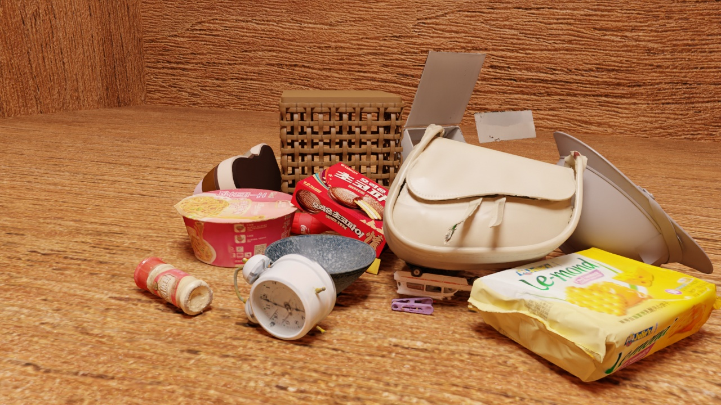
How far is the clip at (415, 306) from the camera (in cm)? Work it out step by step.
Opposite edges: (391, 305), (433, 307)
Real size ≈ 5.0 cm
Size in pixels = √((433 − 391)² + (307 − 305)²) = 42 px
Focal length ≈ 520 px
Depth = focal length × real size ÷ size in pixels = 520 × 5.0 ÷ 42 = 61.9 cm
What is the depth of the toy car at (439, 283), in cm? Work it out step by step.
Opposite edges: (393, 278), (471, 289)
Real size ≈ 9.6 cm
Size in pixels = √((471 − 393)² + (289 − 278)²) = 79 px
Depth = focal length × real size ÷ size in pixels = 520 × 9.6 ÷ 79 = 63.2 cm
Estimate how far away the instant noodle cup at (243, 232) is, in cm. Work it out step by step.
Opposite edges: (175, 208), (296, 208)
Real size ≈ 18.1 cm
Size in pixels = 296 − 175 = 121 px
Depth = focal length × real size ÷ size in pixels = 520 × 18.1 ÷ 121 = 77.8 cm
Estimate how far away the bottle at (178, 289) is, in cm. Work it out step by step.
Opposite edges: (136, 266), (209, 304)
Real size ≈ 9.7 cm
Size in pixels = √((209 − 136)² + (304 − 266)²) = 82 px
Depth = focal length × real size ÷ size in pixels = 520 × 9.7 ÷ 82 = 61.5 cm
